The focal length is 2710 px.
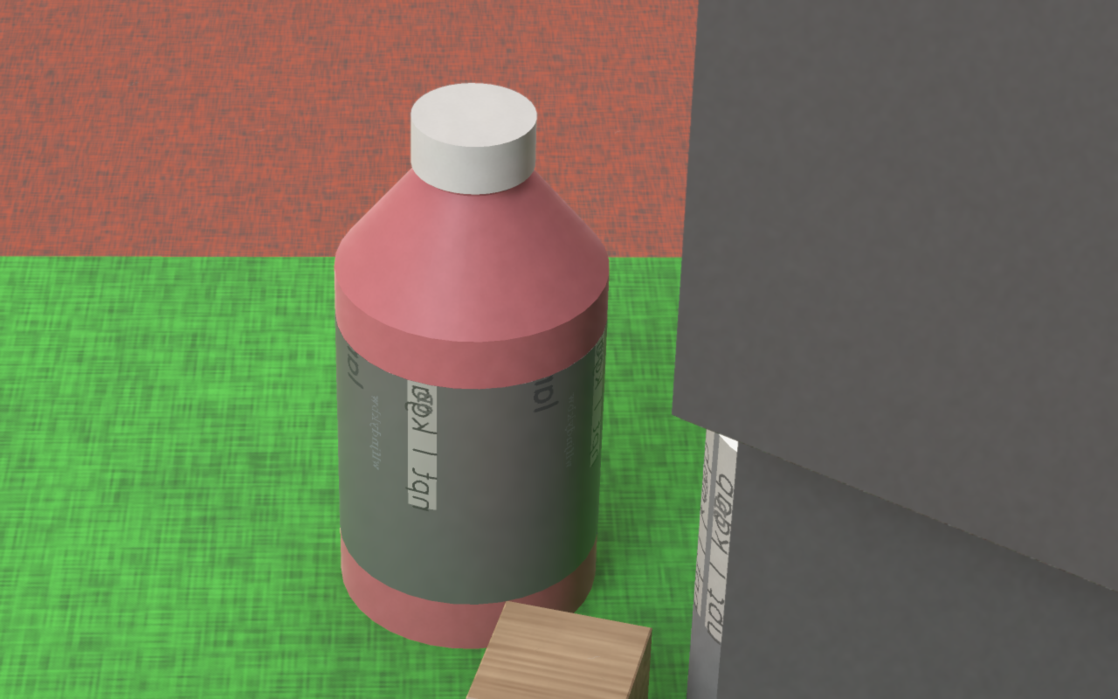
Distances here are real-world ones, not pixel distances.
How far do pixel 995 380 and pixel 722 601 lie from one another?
10.00 inches

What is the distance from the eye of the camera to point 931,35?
13.91 inches

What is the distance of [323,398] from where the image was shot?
78.4 centimetres

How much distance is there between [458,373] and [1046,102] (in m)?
0.31

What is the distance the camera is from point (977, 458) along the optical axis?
0.38 metres

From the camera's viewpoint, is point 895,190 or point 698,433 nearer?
point 895,190

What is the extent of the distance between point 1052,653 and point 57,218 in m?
1.99

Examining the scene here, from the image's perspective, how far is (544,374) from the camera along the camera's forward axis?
65.4cm

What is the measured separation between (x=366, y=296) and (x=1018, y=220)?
0.31 meters

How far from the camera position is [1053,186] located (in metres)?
0.35

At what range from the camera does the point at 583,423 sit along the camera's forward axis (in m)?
0.68

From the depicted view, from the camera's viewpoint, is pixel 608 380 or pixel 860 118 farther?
pixel 608 380

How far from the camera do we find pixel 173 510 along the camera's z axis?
0.74 metres

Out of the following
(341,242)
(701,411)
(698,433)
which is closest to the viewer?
(701,411)

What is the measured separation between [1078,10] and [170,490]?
450 millimetres

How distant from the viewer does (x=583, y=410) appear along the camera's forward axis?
67.2 centimetres

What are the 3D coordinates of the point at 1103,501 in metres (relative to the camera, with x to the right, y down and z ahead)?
(0.075, 0.021, 0.375)

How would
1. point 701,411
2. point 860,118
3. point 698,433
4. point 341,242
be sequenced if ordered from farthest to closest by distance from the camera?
1. point 698,433
2. point 341,242
3. point 701,411
4. point 860,118

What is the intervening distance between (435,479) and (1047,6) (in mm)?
346

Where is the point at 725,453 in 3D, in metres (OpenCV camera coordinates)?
(0.037, 0.023, 0.601)

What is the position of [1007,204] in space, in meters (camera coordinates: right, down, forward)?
(0.059, -0.019, 0.360)

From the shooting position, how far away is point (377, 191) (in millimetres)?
2389

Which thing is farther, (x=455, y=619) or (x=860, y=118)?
(x=455, y=619)
